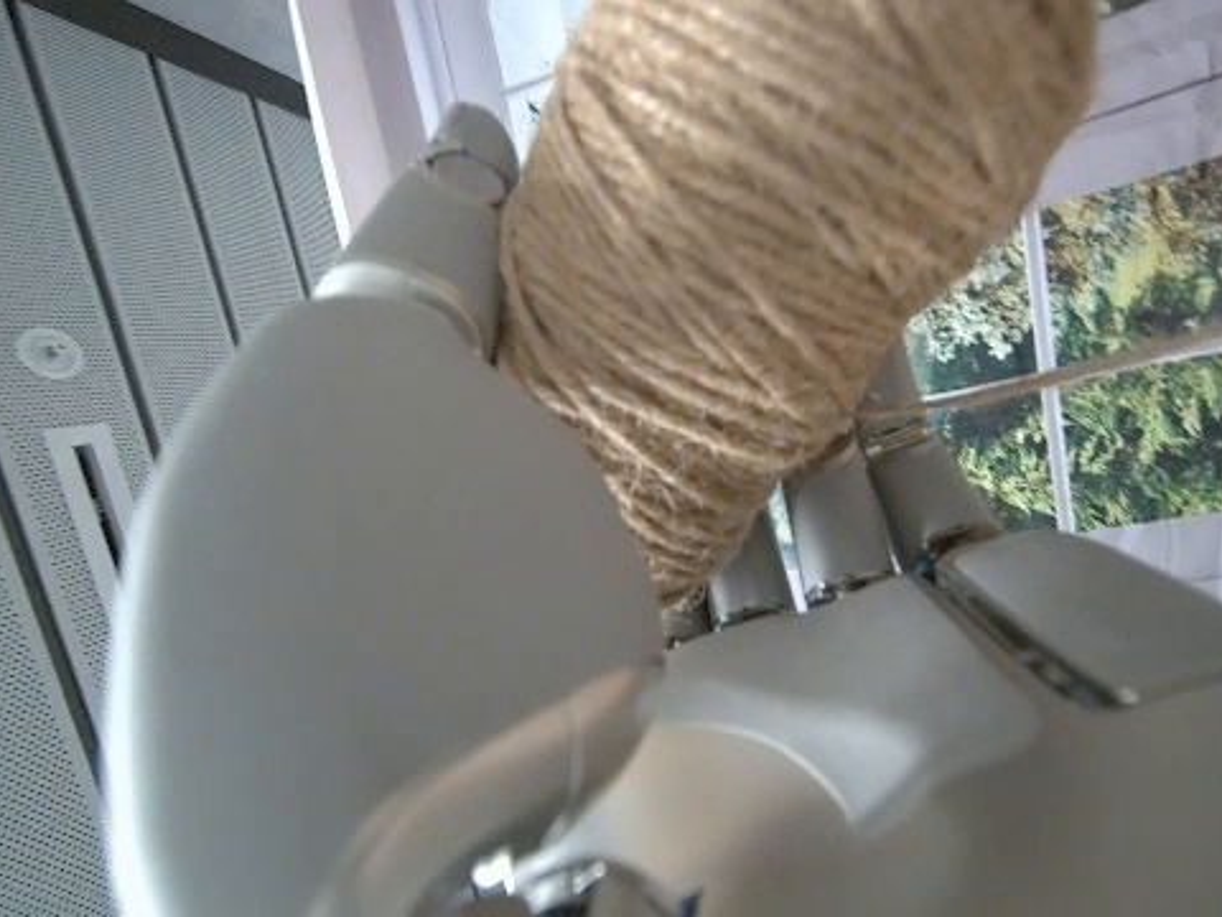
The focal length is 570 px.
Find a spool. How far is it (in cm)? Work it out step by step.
Position in the image: (767, 255)
Edge pixels: (570, 46), (906, 323)
Size in the image = sqrt((906 - 570)**2 + (323 - 46)**2) = 435 px
True size ~ 5.4 cm
Depth = focal length * true size / size in the image = 570 * 5.4 / 435 = 7.1 cm
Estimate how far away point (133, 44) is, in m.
1.055
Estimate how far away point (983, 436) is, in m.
0.457
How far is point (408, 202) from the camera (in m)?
0.082
